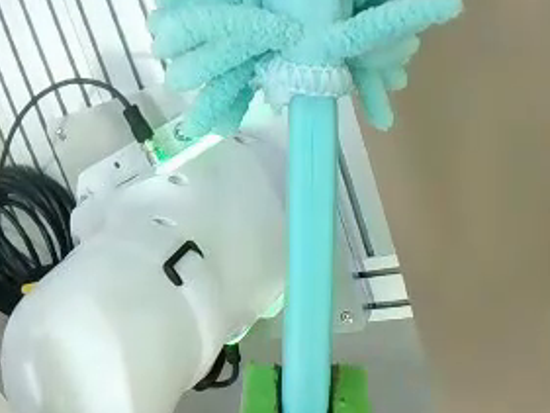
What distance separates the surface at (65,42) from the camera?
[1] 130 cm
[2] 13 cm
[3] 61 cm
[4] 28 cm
3
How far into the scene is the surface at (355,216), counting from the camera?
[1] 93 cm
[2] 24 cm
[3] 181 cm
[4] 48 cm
4
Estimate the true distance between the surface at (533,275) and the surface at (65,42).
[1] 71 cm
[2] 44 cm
2
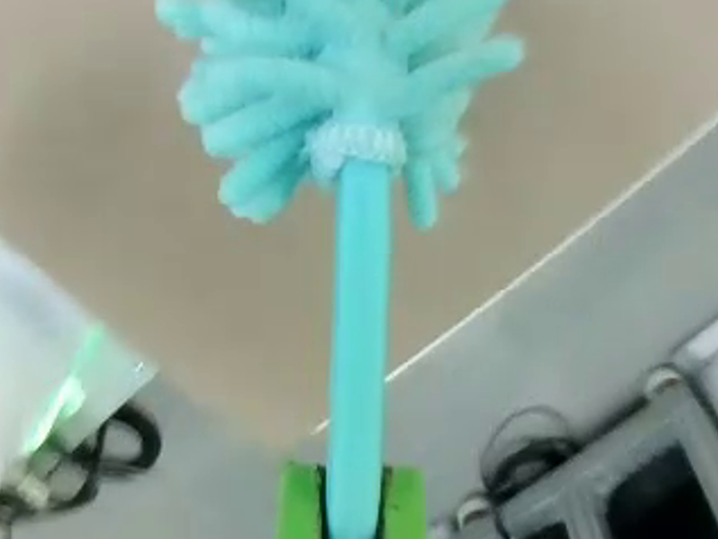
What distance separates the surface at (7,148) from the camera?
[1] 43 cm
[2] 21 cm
1
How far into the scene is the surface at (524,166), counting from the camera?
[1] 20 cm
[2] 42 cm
2
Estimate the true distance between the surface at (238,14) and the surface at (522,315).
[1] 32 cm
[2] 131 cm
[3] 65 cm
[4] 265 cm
2
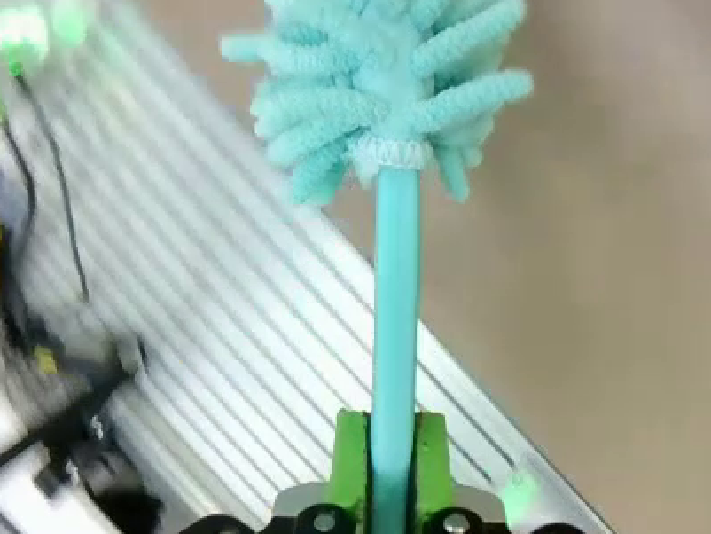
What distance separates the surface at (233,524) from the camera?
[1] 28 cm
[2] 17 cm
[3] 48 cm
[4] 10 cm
4
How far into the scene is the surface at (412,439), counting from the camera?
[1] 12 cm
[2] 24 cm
1
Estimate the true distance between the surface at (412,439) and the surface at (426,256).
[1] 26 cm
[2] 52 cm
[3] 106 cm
1
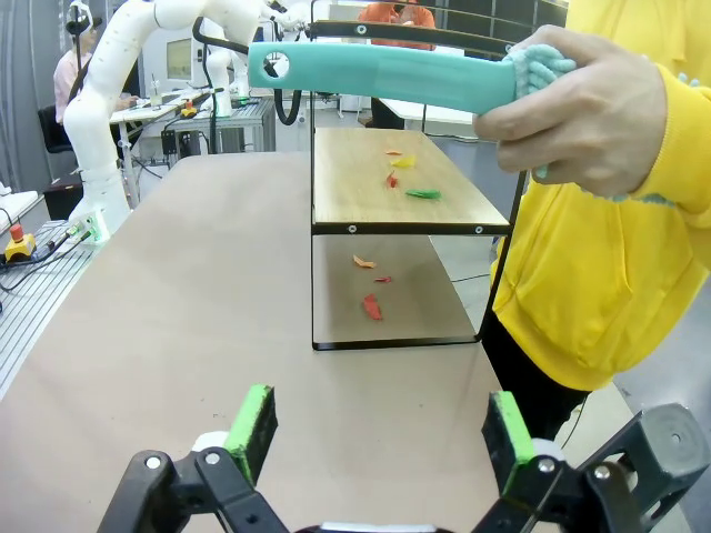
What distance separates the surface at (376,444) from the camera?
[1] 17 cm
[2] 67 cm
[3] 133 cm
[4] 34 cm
4
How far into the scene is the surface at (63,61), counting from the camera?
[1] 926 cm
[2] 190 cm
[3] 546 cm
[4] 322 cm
2
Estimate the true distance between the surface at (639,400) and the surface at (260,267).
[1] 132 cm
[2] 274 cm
1
